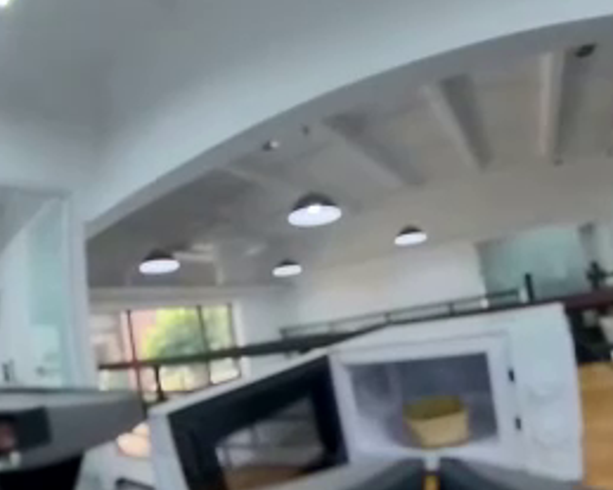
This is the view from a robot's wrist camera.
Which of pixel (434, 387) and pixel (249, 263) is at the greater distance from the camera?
Pixel (249, 263) sits farther back.
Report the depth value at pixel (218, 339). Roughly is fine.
Its depth is about 6.8 m.
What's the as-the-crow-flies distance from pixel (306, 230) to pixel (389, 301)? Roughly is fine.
That's roughly 2.2 m.
